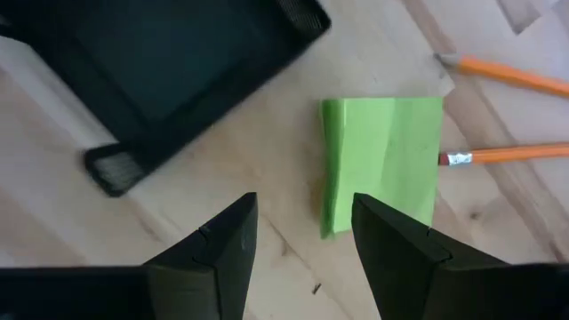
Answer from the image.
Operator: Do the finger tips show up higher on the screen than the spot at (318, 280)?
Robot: yes
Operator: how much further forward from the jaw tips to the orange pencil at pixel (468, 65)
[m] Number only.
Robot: 0.071
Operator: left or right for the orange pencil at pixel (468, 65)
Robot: right
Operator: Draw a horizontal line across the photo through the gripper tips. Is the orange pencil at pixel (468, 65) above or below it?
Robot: above
